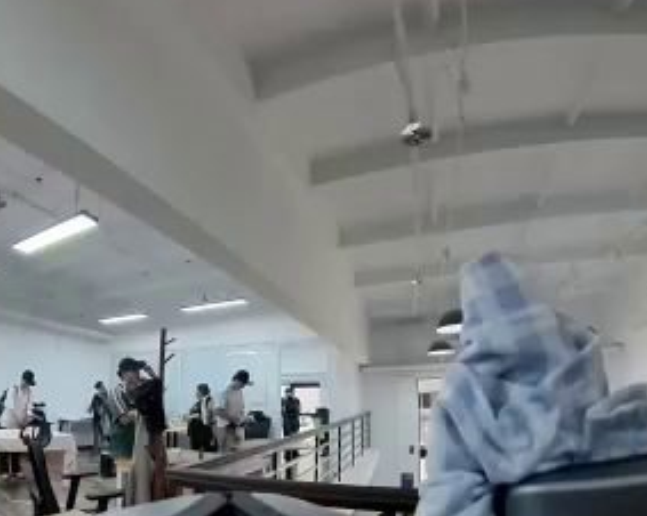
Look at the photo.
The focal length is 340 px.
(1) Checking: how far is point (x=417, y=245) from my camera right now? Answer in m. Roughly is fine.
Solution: 5.3 m
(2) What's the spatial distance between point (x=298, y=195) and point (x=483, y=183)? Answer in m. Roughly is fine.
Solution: 2.4 m
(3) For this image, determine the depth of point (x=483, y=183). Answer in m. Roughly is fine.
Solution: 4.3 m
